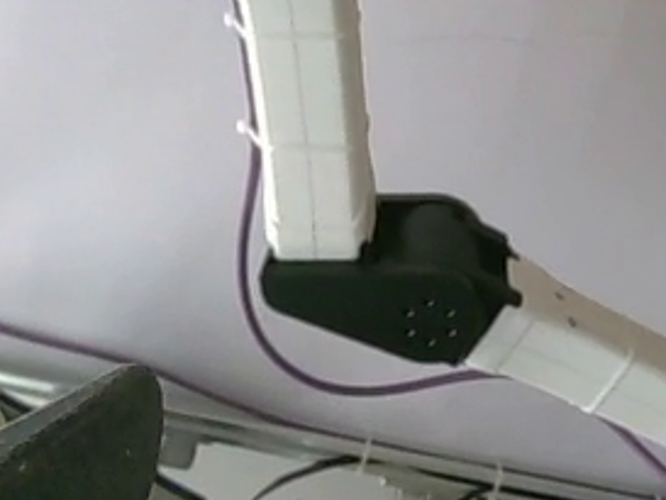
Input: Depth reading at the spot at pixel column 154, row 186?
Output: 92.1 cm
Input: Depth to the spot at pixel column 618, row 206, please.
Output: 87.8 cm
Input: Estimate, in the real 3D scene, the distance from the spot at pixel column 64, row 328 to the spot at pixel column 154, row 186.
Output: 18.1 cm
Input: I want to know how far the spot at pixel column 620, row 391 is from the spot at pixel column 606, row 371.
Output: 1.8 cm
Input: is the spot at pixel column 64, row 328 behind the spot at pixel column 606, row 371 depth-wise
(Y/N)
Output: Y
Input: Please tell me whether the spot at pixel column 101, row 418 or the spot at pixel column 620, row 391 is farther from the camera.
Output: The spot at pixel column 620, row 391
